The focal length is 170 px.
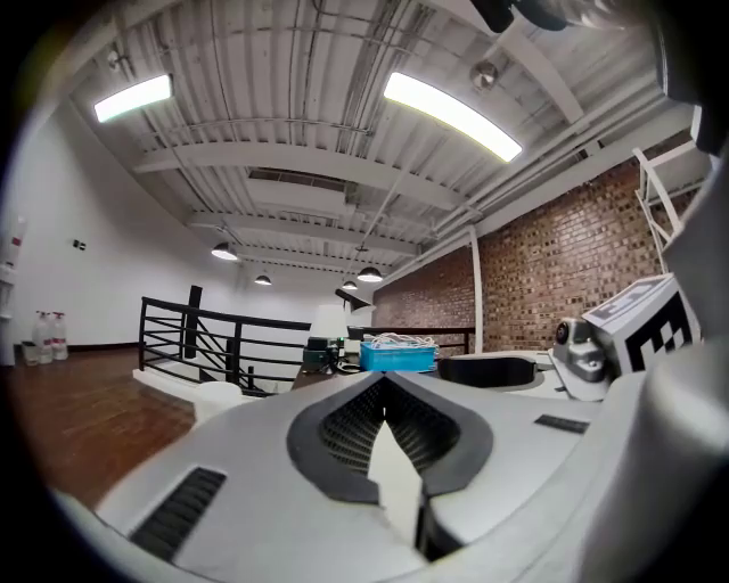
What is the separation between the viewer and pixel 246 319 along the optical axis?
137.2cm

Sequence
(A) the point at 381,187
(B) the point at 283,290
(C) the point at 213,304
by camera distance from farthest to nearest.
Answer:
(B) the point at 283,290 > (C) the point at 213,304 > (A) the point at 381,187

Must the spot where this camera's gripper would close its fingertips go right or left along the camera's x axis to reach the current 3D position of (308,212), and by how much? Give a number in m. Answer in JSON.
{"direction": "left", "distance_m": 1.028}

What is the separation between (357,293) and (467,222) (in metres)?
3.780

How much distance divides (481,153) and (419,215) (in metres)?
1.456

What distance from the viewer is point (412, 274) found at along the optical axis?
3.968 m

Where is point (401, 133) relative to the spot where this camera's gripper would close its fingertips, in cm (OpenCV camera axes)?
(29.4, -167.4, 132.0)

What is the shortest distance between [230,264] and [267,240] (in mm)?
1724

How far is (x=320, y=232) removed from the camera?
326.3 cm

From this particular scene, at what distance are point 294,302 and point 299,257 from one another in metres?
1.353

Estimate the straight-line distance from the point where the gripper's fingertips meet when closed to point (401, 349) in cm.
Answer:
82.0

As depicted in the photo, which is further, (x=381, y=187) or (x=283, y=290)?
(x=283, y=290)

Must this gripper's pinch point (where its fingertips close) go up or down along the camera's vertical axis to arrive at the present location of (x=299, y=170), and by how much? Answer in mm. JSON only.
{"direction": "up", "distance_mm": 1367}

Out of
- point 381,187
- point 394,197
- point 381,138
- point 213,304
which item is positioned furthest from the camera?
point 213,304

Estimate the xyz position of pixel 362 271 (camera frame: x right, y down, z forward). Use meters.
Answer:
(-0.181, -0.306, 3.168)

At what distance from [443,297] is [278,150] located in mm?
3207

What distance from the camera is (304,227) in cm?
317.5

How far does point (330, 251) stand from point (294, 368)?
11.159 ft

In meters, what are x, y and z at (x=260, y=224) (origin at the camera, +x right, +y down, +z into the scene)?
(-2.195, -1.237, 2.903)

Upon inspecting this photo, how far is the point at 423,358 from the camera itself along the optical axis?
0.898 meters

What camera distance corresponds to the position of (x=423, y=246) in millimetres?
3811

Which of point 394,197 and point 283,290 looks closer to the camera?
point 394,197

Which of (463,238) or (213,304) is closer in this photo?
(463,238)

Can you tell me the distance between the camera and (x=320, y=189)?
196.2 centimetres

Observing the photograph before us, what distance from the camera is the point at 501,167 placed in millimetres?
1558

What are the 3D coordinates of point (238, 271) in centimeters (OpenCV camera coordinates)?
(-408.9, -50.2, 446.5)

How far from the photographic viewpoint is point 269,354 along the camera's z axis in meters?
4.081
